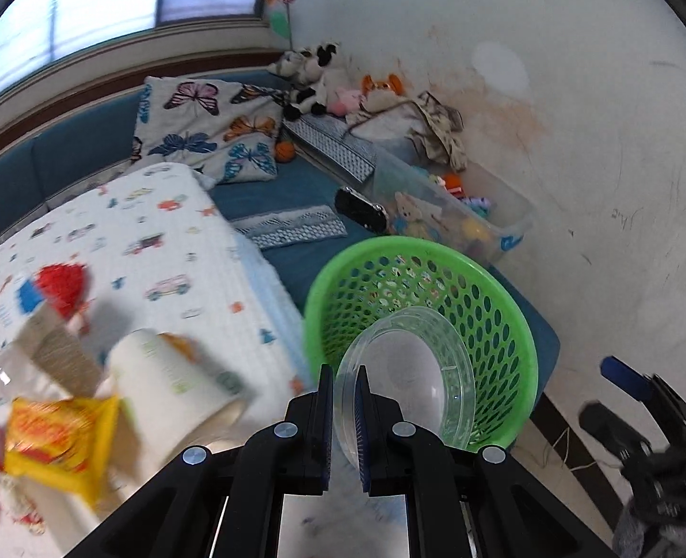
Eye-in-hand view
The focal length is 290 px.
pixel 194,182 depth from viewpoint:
39.2 centimetres
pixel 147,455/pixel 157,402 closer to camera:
Pixel 157,402
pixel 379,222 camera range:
82.2 centimetres
